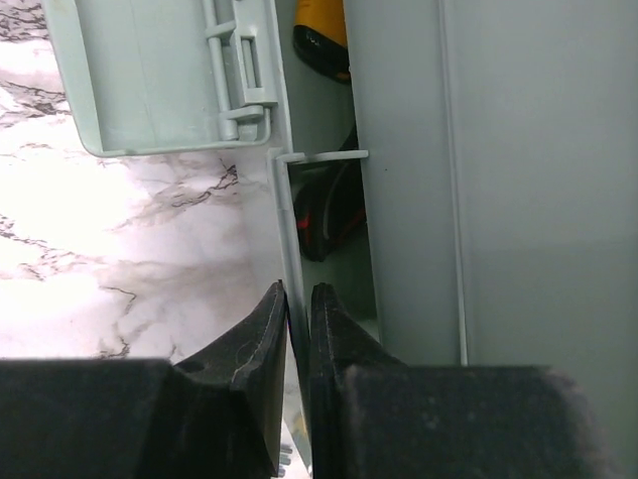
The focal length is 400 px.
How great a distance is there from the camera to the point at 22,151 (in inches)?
7.16

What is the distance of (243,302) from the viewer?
230 millimetres

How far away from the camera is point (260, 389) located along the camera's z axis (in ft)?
0.226

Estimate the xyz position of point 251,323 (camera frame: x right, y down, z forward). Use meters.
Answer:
(-0.017, 0.021, 0.101)

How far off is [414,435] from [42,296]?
0.213 metres

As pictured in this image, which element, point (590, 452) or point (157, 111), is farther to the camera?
point (157, 111)

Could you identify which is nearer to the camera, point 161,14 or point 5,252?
point 161,14

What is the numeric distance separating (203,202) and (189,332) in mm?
72

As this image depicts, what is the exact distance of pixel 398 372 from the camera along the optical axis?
3.3 centimetres

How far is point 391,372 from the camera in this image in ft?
0.108

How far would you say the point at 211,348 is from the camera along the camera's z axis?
0.280ft

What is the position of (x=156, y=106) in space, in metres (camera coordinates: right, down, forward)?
(-0.051, -0.041, 0.123)

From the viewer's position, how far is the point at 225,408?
4.6cm

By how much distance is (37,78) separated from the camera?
18.2 centimetres

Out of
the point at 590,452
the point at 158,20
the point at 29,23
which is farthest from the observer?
the point at 29,23

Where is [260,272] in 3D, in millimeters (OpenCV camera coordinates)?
(-33, 19, 225)

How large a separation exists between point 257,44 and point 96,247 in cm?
13.7

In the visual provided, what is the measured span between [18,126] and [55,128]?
0.014m

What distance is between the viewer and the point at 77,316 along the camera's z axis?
19.6 centimetres

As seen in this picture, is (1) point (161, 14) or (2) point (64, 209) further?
(2) point (64, 209)

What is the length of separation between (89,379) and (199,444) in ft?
0.060

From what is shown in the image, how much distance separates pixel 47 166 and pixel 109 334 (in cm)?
8.7

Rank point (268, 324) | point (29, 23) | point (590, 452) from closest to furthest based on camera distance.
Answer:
point (590, 452) < point (268, 324) < point (29, 23)
